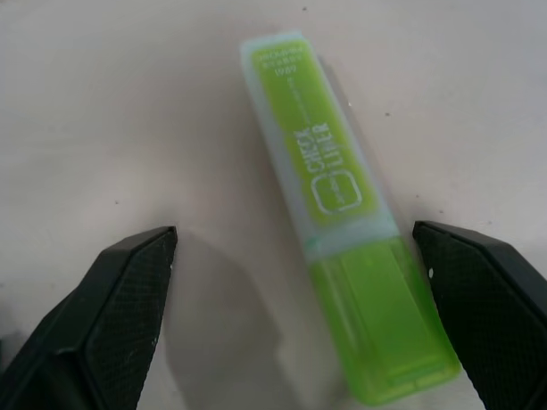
> Which is closer to where the photo was taken from, the highlighter at (340, 207) or the spot at pixel (393, 189)?
highlighter at (340, 207)
> How far is the spot at pixel (501, 214) located from the highlighter at (340, 207)? Answer in millimetres.
55
> What's the distance from my viewpoint to the spot at pixel (501, 214)? Answer in millimetres.
107
> what depth is the spot at pixel (412, 270) at
Answer in millimetres.
86
> Looking at this photo, what's the depth of the spot at pixel (246, 389)? Answer in millimetres.
90
> The spot at pixel (331, 291): more than 200 mm from the lens or not? Yes or no?
no
> The spot at pixel (381, 313) further away than the spot at pixel (308, 105)? Yes or no?
no
> Any idea how far the spot at pixel (308, 105) is from the spot at pixel (381, 313)? Answer in millimetres.
59
